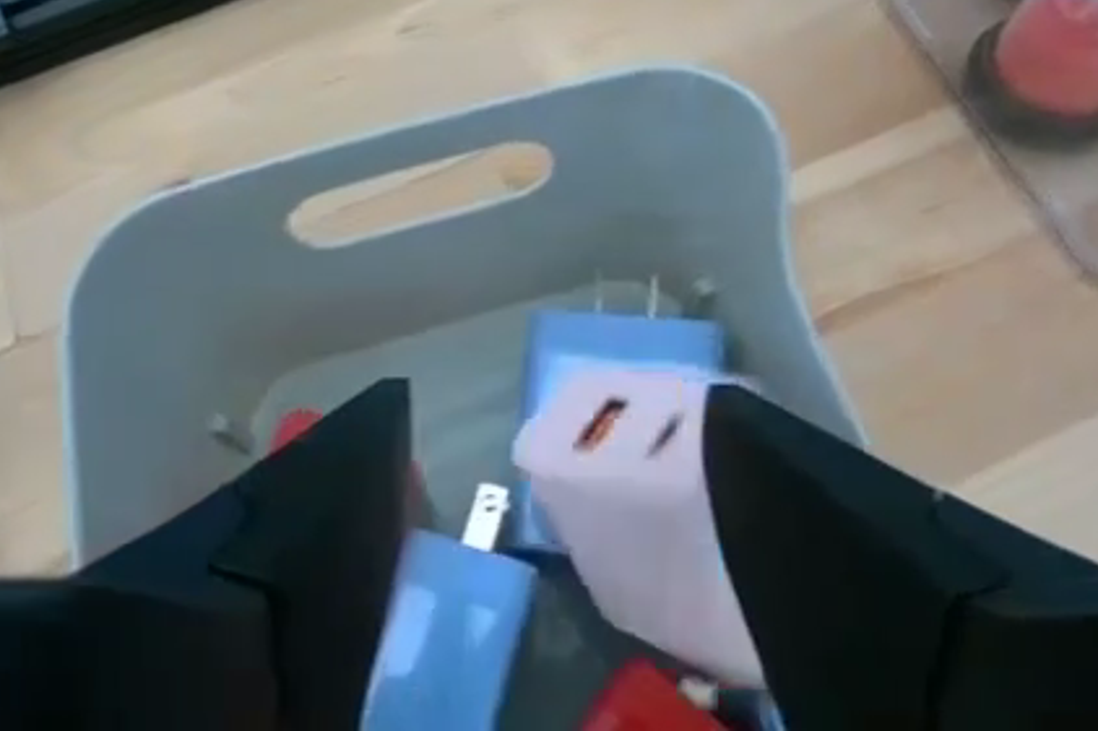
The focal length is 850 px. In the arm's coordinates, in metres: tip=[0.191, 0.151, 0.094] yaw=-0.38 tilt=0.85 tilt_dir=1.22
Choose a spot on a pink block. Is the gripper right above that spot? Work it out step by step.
Pink block: pixel (612, 495)
Where the gripper would land: (542, 505)
Gap right in the picture ≈ 0.013 m
Gap up in the picture ≈ 0.001 m
Picture right, in the arm's axes = (cos(yaw), sin(yaw)) = (cos(-0.38), sin(-0.38)) = (0.929, -0.371)
Picture up, in the arm's axes = (-sin(yaw), cos(yaw)) = (0.371, 0.929)
Move = gap right × picture right + gap up × picture up = 0.013 × (0.929, -0.371) + 0.001 × (0.371, 0.929) = (0.012, -0.004) m
Goal = tip + move = (0.191, 0.151) + (0.012, -0.004) = (0.203, 0.147) m
Distance to move = √(0.012² + (-0.004)²) = 0.013 m
Lined up (within 0.02 m)? 0.013 < 0.02, so yes
